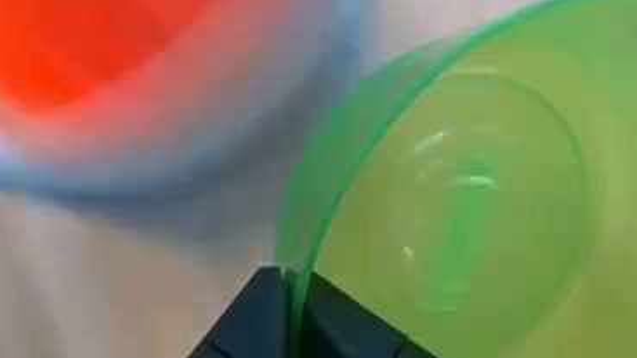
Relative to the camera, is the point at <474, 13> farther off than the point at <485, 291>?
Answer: Yes.
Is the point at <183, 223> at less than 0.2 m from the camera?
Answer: No.
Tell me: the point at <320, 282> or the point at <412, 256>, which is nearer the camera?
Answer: The point at <320, 282>.
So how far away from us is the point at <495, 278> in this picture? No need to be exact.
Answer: 0.16 m.
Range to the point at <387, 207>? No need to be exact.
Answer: 0.15 m.
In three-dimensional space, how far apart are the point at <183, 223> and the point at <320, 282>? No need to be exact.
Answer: 0.21 m.
